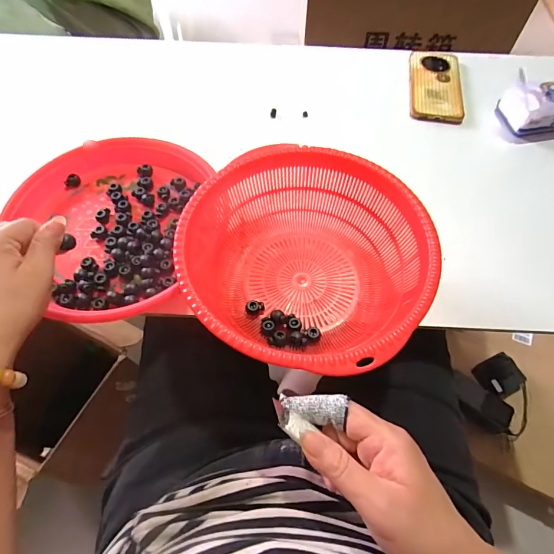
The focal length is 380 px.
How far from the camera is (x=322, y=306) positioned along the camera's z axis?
15.88 inches

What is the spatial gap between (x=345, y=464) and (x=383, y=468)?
0.080 feet

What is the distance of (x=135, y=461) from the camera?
37.0 cm

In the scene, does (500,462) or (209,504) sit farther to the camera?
(500,462)

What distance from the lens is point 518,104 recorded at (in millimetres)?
535

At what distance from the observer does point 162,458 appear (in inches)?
14.60

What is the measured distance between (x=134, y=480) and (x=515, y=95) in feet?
2.217

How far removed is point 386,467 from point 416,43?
1.197m

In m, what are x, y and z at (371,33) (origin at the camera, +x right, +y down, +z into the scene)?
(0.262, -0.674, 1.059)

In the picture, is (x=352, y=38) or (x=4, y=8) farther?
(x=352, y=38)

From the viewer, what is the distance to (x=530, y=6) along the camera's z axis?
96.9 cm

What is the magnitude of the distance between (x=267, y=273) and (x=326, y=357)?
0.503 ft

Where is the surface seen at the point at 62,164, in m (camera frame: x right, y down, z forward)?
(-0.268, -0.141, 0.477)

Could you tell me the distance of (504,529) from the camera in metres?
0.737

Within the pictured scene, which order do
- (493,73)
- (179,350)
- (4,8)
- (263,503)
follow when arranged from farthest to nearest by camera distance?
1. (4,8)
2. (493,73)
3. (179,350)
4. (263,503)

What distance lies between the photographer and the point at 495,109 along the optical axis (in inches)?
22.66

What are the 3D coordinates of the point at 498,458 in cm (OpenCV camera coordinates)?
(41.8, 34.2, 72.2)

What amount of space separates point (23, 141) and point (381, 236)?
647 millimetres

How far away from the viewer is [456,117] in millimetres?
556

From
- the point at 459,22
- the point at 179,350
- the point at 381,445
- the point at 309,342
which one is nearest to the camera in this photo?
the point at 381,445

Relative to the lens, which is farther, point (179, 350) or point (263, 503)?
point (179, 350)

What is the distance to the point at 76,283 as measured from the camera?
405 mm

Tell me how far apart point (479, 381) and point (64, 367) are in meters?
0.838
